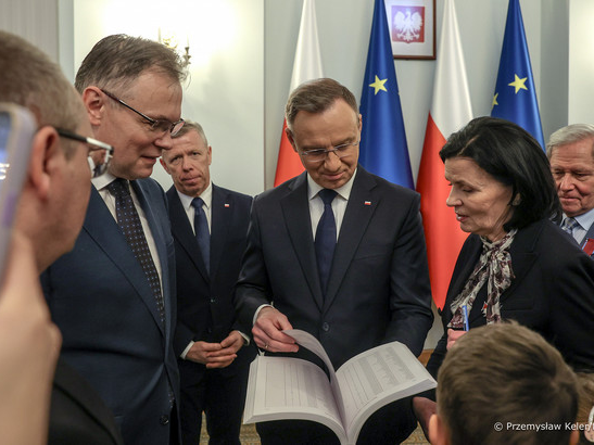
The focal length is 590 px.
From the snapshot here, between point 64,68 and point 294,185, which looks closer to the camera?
point 294,185

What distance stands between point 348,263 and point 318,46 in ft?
11.0

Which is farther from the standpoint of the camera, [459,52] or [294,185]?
[459,52]

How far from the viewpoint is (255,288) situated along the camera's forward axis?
236 cm

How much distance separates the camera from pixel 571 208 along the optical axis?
9.42 feet

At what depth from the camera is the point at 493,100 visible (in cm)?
532

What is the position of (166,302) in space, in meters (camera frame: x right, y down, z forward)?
(-0.40, 0.25, 1.82)

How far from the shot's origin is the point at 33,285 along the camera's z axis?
0.42m

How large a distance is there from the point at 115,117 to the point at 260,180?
3195mm

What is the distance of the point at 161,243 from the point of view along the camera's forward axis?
1885mm

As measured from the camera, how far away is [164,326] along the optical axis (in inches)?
70.1

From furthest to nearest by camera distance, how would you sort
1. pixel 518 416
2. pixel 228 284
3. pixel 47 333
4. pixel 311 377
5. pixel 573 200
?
pixel 228 284 → pixel 573 200 → pixel 311 377 → pixel 518 416 → pixel 47 333

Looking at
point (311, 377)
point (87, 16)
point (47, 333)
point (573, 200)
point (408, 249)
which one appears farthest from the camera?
point (87, 16)

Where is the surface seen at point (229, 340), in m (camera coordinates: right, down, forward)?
(-0.32, 0.57, 2.83)

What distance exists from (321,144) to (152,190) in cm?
66

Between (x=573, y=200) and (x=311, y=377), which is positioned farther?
(x=573, y=200)

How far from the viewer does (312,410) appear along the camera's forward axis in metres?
1.46

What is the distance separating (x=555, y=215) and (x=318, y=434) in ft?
3.61

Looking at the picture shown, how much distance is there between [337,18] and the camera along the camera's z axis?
17.5 ft

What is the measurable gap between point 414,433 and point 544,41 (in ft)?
12.4

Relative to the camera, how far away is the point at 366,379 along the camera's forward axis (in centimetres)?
165

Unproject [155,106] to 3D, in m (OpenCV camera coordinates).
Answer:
(-0.43, -0.35, 1.78)

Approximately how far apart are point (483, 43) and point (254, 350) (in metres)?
3.75
